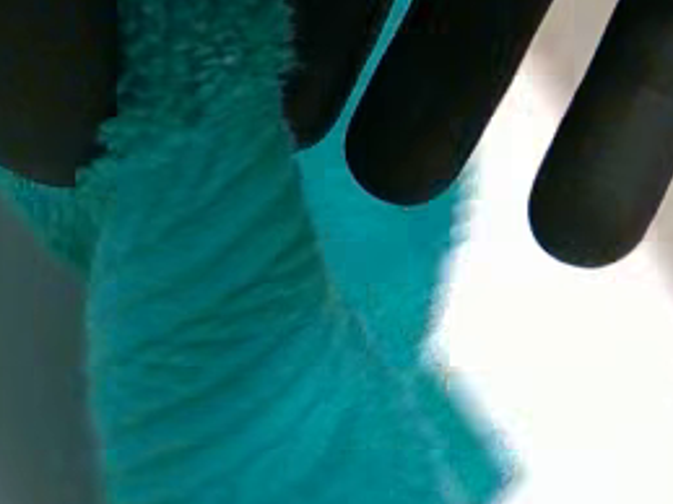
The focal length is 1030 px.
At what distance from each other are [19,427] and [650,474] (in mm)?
300

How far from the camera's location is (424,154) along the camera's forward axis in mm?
139

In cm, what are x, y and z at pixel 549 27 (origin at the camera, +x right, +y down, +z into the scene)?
(12.9, -13.7, 62.8)

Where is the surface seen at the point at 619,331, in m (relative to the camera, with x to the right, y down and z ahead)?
(0.133, 0.037, 0.494)

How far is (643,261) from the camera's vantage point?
0.582 m

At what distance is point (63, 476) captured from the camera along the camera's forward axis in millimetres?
211

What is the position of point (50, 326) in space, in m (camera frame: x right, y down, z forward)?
(-0.065, 0.017, 0.229)

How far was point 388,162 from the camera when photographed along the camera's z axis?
0.140m

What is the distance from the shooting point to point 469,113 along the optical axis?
13.9cm

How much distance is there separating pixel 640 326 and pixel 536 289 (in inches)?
4.09

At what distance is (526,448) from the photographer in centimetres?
36.2

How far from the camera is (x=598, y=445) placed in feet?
1.336

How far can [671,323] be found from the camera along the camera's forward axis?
0.562 meters

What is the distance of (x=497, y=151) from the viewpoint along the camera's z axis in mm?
500
